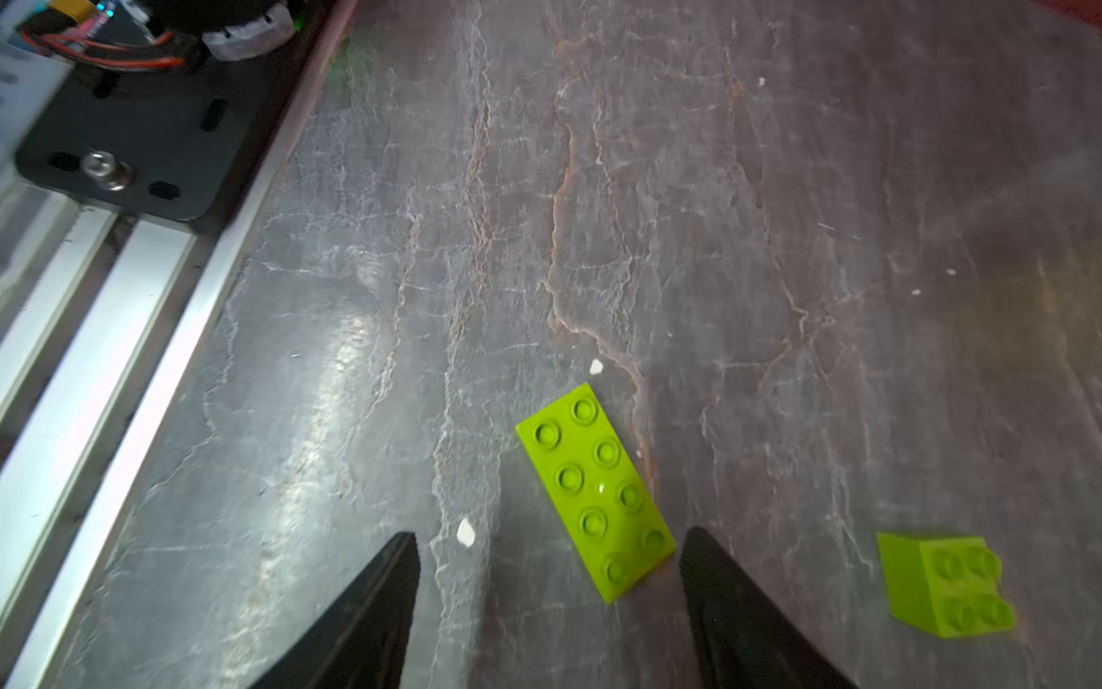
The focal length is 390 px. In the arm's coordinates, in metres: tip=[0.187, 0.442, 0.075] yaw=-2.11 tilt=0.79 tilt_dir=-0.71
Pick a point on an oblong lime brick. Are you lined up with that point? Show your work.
Oblong lime brick: pixel (596, 492)
Going straight down, the gripper lands at: (521, 526)
Offset right in the picture: about 0.024 m
Offset up in the picture: about 0.012 m
Picture right, in the arm's axes = (cos(yaw), sin(yaw)) = (cos(-2.11), sin(-2.11)) = (-0.513, -0.858)
Picture up, in the arm's axes = (-sin(yaw), cos(yaw)) = (0.858, -0.513)
Move = offset right * picture right + offset up * picture up = 0.024 * (-0.513, -0.858) + 0.012 * (0.858, -0.513) = (-0.002, -0.027) m
Target = tip + move = (0.187, 0.442) + (-0.002, -0.027) = (0.185, 0.415) m
Distance to move = sqrt((-0.002)^2 + (-0.027)^2) = 0.027 m
Lined up (within 0.02 m)? 0.027 >= 0.02, so no
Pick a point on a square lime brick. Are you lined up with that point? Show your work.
Square lime brick: pixel (947, 585)
Going straight down, the gripper lands at: (521, 526)
Offset right in the picture: about 0.164 m
Offset up in the picture: about -0.019 m
Picture right, in the arm's axes = (cos(yaw), sin(yaw)) = (cos(-2.11), sin(-2.11)) = (-0.513, -0.858)
Picture up, in the arm's axes = (-sin(yaw), cos(yaw)) = (0.858, -0.513)
Move = offset right * picture right + offset up * picture up = 0.164 * (-0.513, -0.858) + (-0.019) * (0.858, -0.513) = (-0.100, -0.131) m
Target = tip + move = (0.187, 0.442) + (-0.100, -0.131) = (0.087, 0.311) m
Distance to move = sqrt((-0.100)^2 + (-0.131)^2) = 0.165 m
Lined up (within 0.02 m)? 0.165 >= 0.02, so no
